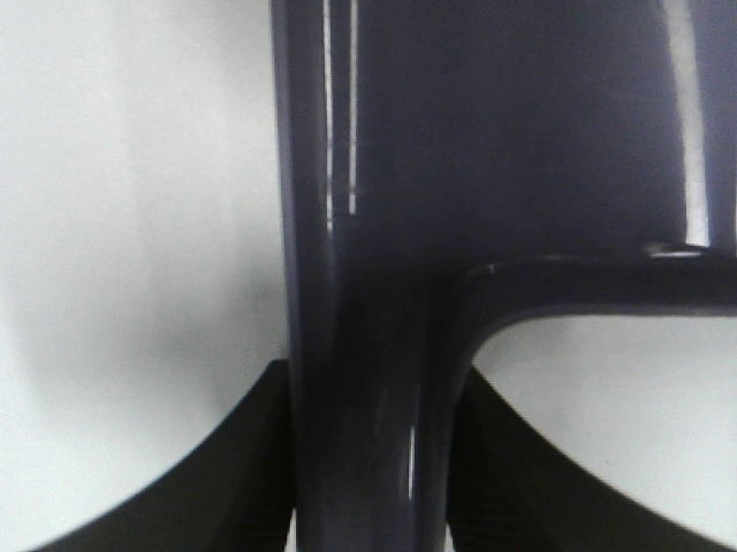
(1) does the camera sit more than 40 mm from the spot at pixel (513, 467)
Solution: yes
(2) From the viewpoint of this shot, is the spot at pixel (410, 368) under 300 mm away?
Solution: yes
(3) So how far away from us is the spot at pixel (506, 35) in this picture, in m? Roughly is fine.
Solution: 0.11 m
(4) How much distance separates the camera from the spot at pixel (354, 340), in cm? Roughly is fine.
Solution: 13 cm
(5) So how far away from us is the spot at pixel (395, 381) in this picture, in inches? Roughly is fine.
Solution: 5 in
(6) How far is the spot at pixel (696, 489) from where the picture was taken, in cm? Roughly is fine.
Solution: 15 cm
